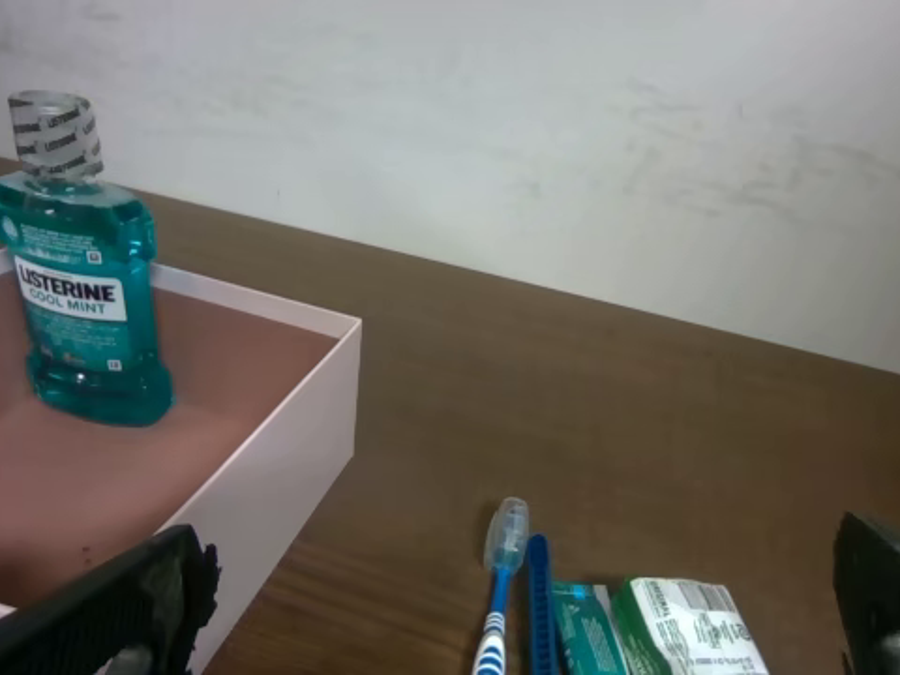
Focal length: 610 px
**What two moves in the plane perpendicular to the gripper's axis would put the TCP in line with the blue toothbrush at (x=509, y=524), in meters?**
0.005 m right, 0.145 m down

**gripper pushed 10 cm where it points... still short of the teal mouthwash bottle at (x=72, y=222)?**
yes

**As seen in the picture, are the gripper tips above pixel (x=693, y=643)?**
yes

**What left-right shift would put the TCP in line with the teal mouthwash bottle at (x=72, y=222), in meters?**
0.202 m left

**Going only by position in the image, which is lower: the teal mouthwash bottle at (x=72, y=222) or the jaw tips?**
the jaw tips

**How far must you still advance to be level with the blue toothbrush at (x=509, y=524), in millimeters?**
171 mm

